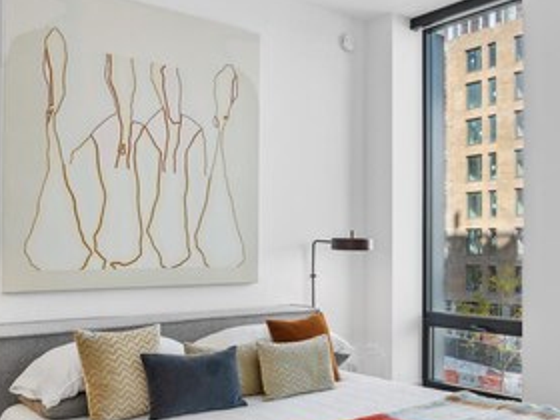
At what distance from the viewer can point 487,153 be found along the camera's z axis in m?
4.83

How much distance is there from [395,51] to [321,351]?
105 inches

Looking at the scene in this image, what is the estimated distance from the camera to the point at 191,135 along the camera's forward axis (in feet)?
13.7

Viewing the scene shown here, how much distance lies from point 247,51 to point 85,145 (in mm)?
1367

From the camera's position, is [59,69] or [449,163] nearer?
[59,69]

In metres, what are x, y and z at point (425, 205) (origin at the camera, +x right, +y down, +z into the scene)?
(1.19, -0.03, 5.25)

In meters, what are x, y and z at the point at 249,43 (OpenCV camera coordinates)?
(-0.20, -1.13, 4.52)

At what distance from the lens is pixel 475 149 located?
16.2ft

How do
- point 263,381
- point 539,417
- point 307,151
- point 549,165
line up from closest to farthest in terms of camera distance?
point 539,417 → point 263,381 → point 549,165 → point 307,151

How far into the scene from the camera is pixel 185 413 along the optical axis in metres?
2.95

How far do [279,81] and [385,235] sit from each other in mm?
1425

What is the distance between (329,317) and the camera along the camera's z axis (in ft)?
16.4

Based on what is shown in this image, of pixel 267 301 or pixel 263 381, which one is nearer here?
pixel 263 381

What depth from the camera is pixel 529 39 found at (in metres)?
4.30

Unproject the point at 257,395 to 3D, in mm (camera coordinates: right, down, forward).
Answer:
(-120, 1000, 3424)

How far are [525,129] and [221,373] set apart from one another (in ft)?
8.67

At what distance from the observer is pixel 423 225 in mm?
5237

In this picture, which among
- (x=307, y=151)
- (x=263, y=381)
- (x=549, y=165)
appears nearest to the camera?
(x=263, y=381)

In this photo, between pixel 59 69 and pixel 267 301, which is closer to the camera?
pixel 59 69

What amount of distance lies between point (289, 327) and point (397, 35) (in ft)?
8.76

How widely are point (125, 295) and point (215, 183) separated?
93 centimetres

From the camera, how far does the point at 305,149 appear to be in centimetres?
489

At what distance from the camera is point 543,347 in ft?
13.6
